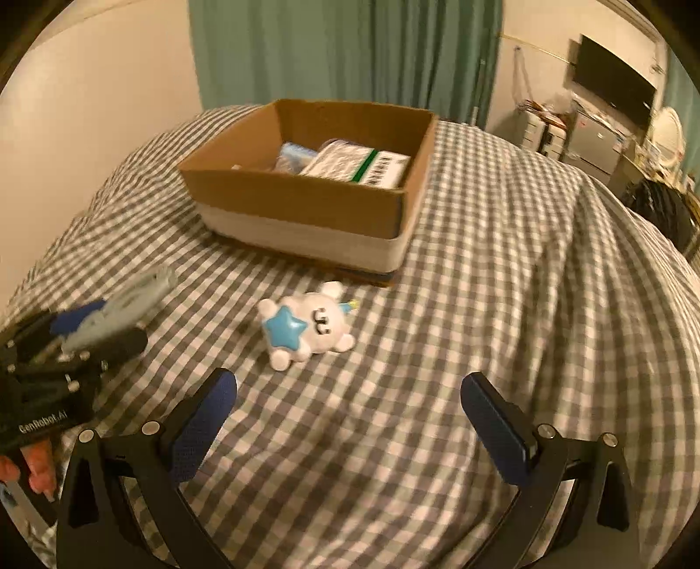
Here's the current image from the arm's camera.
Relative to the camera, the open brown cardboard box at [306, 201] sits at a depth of 18.8 cm.
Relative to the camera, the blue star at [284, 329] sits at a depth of 17.3 cm.
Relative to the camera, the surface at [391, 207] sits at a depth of 17.0 cm.
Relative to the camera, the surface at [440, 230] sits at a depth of 28.4 cm.
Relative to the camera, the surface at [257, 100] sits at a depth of 84.5 cm.
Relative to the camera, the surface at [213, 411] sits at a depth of 8.1 cm.
